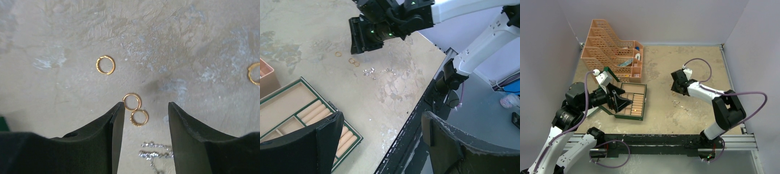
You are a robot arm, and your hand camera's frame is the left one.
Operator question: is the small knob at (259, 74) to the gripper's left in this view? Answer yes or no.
no
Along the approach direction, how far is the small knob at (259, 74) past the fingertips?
3.4 cm or so.
